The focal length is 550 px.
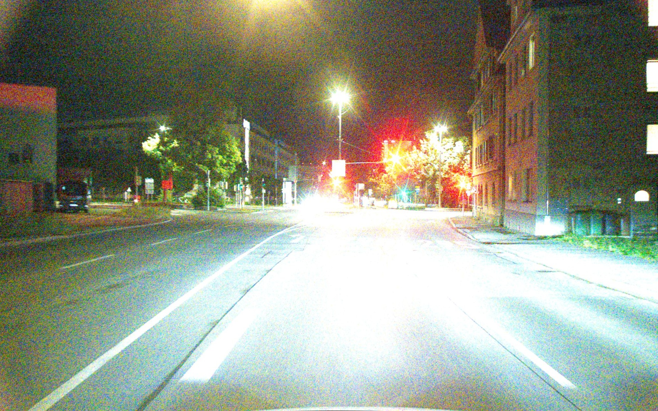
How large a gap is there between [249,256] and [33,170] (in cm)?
4806

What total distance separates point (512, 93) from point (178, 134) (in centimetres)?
4298

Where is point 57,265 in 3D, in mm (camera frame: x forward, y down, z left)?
(11972, 1301, 5996)

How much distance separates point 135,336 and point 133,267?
248 inches

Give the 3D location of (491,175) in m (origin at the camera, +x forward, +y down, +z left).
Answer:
(41.48, -1.92, -11.78)

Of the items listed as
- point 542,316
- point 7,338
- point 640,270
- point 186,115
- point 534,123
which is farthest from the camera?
point 186,115

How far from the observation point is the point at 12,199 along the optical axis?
34039 mm

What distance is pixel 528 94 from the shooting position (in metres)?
28.1

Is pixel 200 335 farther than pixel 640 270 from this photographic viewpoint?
No

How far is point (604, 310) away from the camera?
8.14m

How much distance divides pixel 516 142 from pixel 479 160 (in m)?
17.1

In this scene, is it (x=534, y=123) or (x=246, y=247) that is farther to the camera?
(x=534, y=123)

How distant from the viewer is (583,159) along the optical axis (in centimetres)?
2554

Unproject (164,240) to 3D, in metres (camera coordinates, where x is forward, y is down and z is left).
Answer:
(19.52, 1.28, 6.00)

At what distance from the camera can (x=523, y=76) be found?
2961 centimetres

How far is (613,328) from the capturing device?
6.97m

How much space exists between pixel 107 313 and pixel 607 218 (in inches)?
827

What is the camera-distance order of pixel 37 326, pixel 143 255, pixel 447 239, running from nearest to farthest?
pixel 37 326, pixel 143 255, pixel 447 239

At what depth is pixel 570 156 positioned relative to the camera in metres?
25.6

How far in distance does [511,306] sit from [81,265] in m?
8.88

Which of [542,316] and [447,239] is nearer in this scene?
[542,316]

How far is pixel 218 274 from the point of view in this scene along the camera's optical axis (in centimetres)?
1137

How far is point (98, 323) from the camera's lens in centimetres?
674
